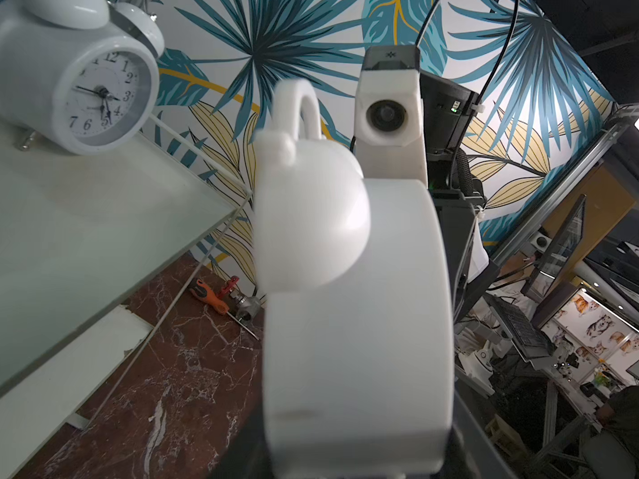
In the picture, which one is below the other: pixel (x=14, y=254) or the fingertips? the fingertips
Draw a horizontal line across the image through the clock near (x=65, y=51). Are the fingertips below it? yes
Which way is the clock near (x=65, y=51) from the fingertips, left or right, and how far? 6.3 inches to the left
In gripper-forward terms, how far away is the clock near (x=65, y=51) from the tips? 4.8 inches
